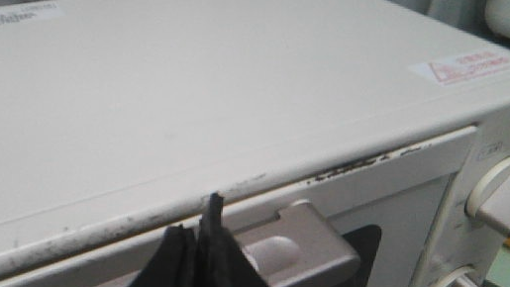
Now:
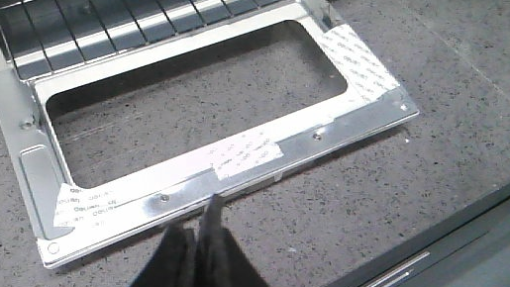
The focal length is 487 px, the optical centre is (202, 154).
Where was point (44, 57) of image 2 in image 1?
out of view
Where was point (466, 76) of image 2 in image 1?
out of view
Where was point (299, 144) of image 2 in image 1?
out of view
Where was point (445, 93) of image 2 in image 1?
out of view
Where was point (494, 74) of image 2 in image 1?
out of view
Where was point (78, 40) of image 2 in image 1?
out of view
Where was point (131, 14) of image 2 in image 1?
out of view
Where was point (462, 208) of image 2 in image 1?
out of view
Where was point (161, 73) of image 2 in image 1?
out of view
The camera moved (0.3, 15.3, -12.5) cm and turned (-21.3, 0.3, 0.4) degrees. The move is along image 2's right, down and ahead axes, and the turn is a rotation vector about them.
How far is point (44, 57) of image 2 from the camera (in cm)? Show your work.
In image 1: out of view, so can't triangulate
Depth ≈ 37.6 cm
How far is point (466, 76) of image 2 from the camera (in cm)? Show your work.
In image 1: out of view, so can't triangulate
Depth ≈ 42.7 cm
